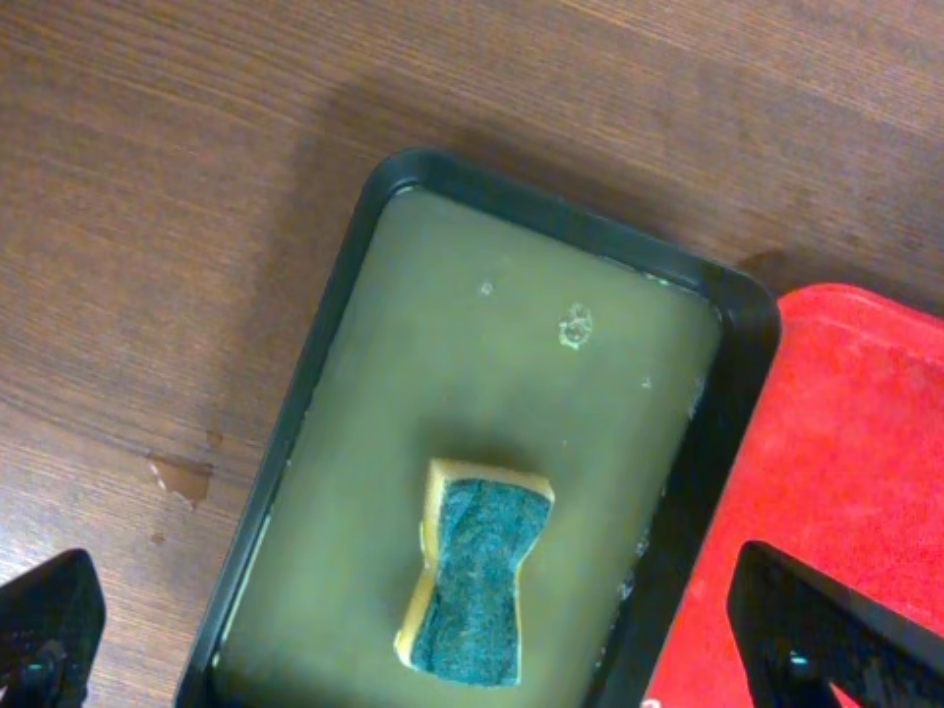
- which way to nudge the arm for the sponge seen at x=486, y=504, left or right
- Right.
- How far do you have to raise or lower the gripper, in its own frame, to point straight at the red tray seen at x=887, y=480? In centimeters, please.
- 12.4 centimeters down.
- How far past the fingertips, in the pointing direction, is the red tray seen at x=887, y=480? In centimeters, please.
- 18.7 centimeters.
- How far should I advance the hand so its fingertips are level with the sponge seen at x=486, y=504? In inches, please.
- 5.9 inches.
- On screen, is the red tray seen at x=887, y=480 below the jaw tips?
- No.
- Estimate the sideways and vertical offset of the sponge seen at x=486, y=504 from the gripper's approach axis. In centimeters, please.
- 2.9 centimeters right, 10.7 centimeters down.
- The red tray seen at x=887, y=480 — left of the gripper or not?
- No.
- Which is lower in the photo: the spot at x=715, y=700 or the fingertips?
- The spot at x=715, y=700.
